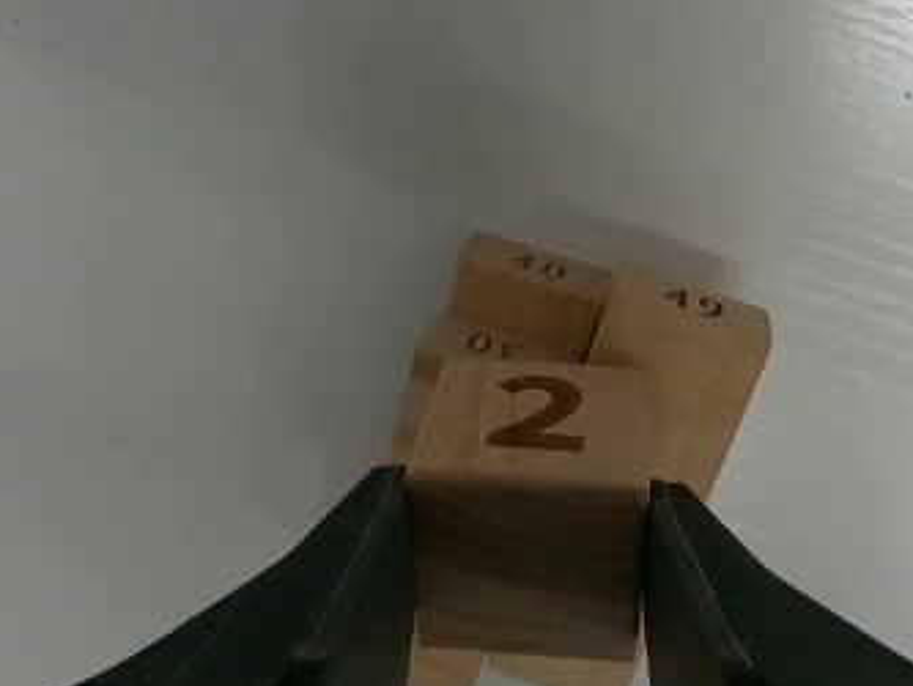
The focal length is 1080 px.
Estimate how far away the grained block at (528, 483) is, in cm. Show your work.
Actual span ≈ 3.9 cm
Endpoints: (518, 650), (536, 363)
Apparent span = sqrt((536 - 518)^2 + (650 - 363)^2) = 288 px
Distance = focal length * actual span / apparent span = 1080 * 3.9 / 288 = 14.6 cm
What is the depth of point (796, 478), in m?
0.194
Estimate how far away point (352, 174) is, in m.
0.184
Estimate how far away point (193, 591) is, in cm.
22.7
